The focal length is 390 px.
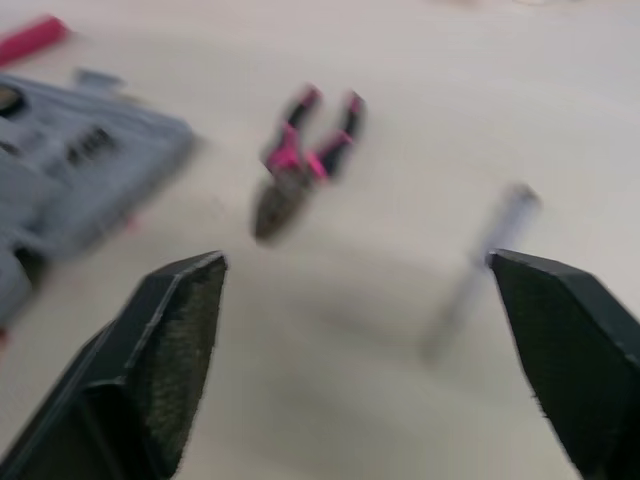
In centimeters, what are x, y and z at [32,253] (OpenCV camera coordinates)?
(-14.3, 0.7, 19.3)

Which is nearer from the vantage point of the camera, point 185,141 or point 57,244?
point 57,244

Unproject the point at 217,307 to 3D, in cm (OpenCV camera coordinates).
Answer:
(-2.5, 1.6, 9.4)

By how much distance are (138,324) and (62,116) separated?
0.28 metres

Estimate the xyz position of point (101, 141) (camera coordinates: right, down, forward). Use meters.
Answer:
(-0.147, -0.066, 0.261)

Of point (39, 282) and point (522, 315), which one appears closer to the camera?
point (522, 315)

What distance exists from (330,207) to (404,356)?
0.338ft

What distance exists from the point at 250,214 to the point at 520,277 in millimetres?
164

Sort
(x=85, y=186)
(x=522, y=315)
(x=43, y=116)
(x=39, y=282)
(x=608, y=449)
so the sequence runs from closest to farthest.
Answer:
(x=608, y=449), (x=522, y=315), (x=39, y=282), (x=85, y=186), (x=43, y=116)

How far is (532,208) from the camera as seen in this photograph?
8.93 inches

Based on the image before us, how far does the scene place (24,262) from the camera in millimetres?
195

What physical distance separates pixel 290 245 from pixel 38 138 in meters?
0.19

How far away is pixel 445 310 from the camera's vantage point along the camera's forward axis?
17.3 cm

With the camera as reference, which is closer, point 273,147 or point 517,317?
point 517,317

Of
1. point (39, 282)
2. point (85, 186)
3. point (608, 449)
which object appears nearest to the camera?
point (608, 449)

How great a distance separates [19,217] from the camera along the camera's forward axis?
210 millimetres

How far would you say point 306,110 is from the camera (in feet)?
0.94

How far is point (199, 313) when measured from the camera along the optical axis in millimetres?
80

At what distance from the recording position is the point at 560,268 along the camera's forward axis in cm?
7.8

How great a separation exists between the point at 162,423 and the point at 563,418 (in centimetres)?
7.1

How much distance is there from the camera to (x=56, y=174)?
0.24 metres

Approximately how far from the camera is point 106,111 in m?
0.28
